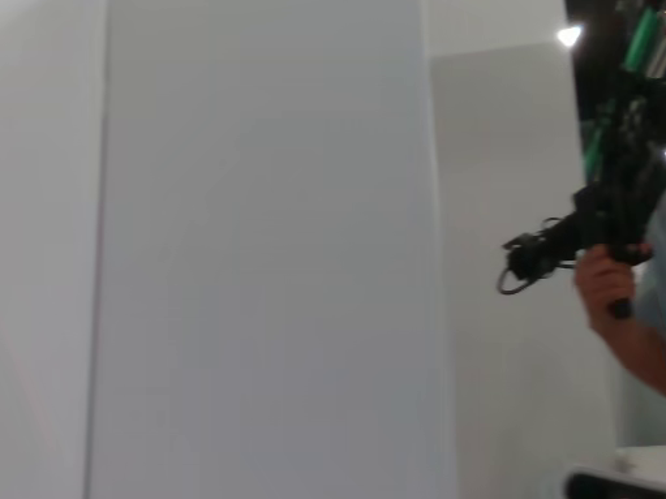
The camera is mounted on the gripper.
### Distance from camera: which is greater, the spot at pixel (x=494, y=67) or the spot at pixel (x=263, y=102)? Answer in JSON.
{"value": "spot at pixel (x=494, y=67)"}

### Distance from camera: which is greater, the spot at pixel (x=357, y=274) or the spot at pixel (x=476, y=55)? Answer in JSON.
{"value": "spot at pixel (x=476, y=55)"}

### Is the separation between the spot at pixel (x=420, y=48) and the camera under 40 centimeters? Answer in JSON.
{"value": false}

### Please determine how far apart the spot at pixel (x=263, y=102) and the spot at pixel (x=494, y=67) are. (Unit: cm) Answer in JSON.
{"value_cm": 111.3}

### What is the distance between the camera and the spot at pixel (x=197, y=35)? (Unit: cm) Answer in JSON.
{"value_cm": 96.0}

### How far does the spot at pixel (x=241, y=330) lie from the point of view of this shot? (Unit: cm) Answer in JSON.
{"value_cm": 87.8}

